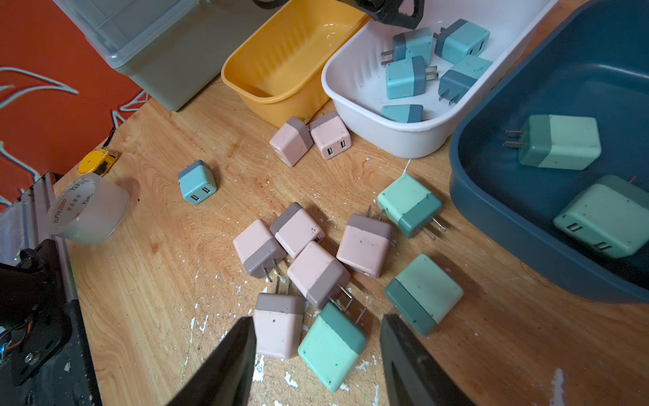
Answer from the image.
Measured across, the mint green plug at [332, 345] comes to 4.0 cm.
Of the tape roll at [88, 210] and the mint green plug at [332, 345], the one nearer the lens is the mint green plug.
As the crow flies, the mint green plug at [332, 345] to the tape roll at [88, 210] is 38.0 cm.
